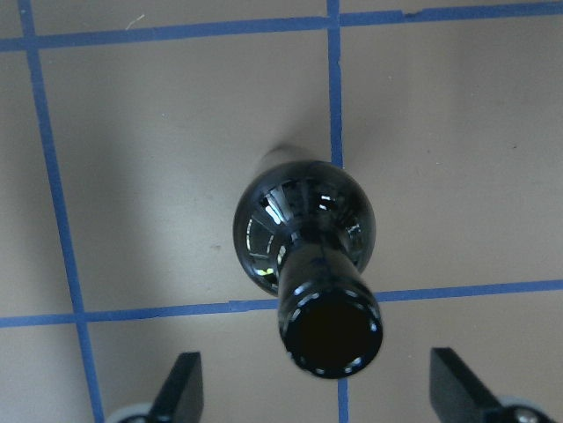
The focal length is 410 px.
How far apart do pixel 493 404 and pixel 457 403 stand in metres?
0.012

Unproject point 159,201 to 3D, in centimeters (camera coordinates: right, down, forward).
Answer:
(-11.0, -0.6, 35.2)

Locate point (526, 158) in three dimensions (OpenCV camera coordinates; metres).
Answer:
(0.206, -0.044, 0.349)

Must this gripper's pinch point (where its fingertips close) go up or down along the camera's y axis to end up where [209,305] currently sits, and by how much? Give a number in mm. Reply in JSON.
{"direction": "down", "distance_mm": 29}

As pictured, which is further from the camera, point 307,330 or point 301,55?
point 301,55

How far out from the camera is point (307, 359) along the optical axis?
10.9 centimetres

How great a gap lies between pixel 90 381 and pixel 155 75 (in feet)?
0.963

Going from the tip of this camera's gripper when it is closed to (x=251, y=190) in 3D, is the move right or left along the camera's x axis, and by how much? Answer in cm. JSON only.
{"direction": "left", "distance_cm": 2.8}

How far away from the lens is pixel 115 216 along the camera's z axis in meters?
0.355

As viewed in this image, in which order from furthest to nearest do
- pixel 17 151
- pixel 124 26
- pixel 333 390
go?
pixel 333 390, pixel 17 151, pixel 124 26

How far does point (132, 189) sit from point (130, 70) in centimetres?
9.8

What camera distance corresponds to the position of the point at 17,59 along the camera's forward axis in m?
0.324

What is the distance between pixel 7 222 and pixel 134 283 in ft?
0.396

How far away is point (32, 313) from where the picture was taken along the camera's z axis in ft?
1.228

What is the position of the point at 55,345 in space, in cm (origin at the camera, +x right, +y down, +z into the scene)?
(-21.8, 12.8, 38.2)

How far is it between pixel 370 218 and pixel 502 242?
0.224 meters

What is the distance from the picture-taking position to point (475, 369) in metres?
0.396

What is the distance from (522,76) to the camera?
1.093ft

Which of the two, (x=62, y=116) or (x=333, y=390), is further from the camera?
(x=333, y=390)

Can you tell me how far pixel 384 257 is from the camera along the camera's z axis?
0.368 m

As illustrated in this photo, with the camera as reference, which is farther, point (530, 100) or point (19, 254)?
point (19, 254)

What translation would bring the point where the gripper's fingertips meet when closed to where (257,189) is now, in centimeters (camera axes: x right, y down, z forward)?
(-2.5, -7.0, 3.7)

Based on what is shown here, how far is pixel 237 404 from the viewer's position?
1.314ft

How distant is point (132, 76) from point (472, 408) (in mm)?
324

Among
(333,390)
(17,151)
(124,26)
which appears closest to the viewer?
(124,26)

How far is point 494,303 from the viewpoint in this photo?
380mm

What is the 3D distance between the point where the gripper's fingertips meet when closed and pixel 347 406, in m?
0.283
